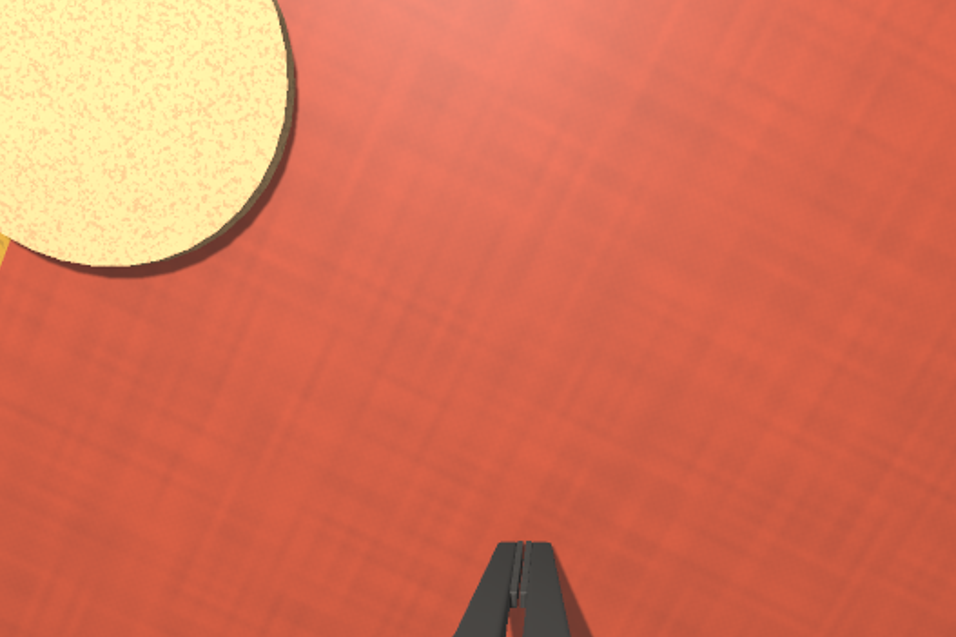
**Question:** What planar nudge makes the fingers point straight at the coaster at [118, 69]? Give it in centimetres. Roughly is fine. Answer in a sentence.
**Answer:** For a straight-on approach to the coaster, shift the end effector 10 centimetres to the left and 13 centimetres up.

